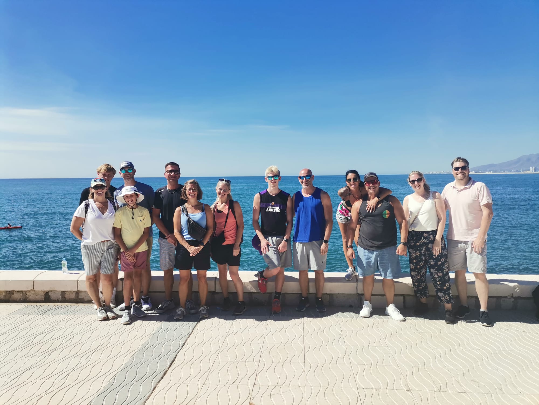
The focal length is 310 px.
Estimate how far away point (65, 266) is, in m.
6.246
